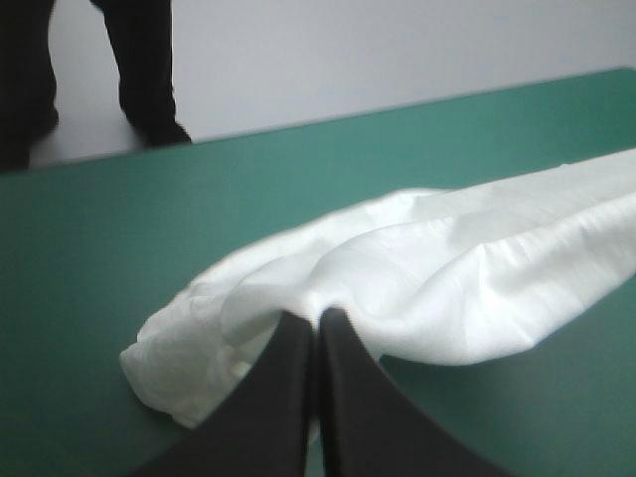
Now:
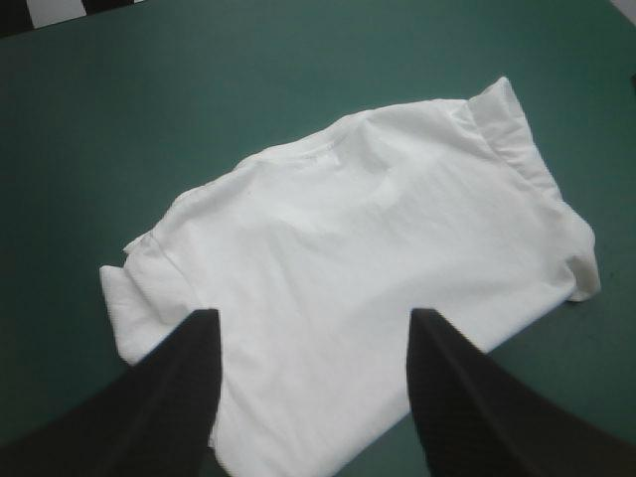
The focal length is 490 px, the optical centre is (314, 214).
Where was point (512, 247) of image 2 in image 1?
out of view
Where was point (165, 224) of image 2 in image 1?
out of view
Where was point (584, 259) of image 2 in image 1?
out of view
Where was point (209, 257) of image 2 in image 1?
out of view
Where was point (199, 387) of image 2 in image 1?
on the gripper
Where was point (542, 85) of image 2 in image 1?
out of view
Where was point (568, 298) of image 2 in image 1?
out of view
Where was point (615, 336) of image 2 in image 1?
out of view
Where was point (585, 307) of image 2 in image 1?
out of view
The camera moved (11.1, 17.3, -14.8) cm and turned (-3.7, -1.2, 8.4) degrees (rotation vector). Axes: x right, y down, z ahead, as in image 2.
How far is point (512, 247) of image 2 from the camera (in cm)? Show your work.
Match in image 1: out of view, so can't triangulate
Depth by eye ≈ 51.7 cm
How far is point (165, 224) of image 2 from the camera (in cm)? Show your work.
Match in image 1: out of view, so can't triangulate
Depth by eye ≈ 45.4 cm
